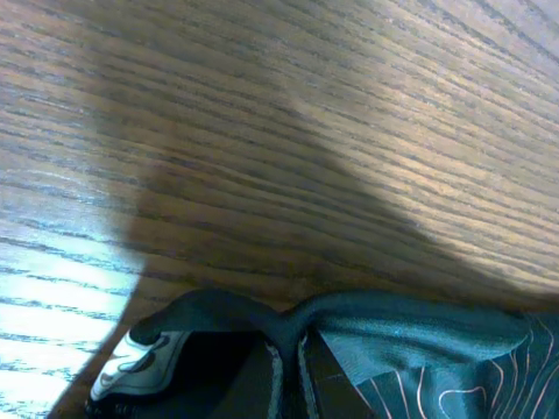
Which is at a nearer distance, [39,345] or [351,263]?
[39,345]

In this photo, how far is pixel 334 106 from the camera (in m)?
0.155

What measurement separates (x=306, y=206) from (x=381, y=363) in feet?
0.273

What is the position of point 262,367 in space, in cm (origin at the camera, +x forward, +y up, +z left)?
(7.0, -2.9, 0.3)

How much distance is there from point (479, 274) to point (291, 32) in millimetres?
151

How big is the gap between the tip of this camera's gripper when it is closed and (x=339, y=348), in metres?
0.077

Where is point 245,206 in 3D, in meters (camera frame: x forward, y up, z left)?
(0.151, 0.001, 0.013)

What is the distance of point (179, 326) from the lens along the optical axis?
0.451 feet

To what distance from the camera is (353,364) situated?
6.67 inches

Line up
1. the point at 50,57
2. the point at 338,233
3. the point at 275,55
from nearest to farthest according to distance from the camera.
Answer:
the point at 50,57, the point at 275,55, the point at 338,233

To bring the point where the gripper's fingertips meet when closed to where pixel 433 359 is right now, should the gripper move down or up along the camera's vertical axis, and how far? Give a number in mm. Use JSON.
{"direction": "down", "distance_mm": 40}

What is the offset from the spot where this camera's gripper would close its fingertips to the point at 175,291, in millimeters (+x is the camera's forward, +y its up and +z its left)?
(53, 2, 42)

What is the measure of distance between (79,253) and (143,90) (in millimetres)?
62

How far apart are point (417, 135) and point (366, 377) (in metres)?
0.114

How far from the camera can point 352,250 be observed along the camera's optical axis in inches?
6.64

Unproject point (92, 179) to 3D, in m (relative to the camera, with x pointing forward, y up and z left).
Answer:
(0.133, 0.010, 0.065)

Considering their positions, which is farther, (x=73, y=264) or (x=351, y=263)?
(x=351, y=263)

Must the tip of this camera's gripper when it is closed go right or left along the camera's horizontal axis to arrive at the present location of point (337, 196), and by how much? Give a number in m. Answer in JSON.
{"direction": "right", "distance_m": 0.023}

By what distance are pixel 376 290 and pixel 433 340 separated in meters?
0.039

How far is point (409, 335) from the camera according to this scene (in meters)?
0.173

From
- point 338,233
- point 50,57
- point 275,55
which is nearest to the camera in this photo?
point 50,57

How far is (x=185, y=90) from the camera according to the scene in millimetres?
137

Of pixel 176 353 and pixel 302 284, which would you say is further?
pixel 302 284

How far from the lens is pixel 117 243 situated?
139mm

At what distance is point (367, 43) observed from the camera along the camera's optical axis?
155 mm

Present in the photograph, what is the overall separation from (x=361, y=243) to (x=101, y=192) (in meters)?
0.108

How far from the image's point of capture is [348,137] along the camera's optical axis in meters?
0.159
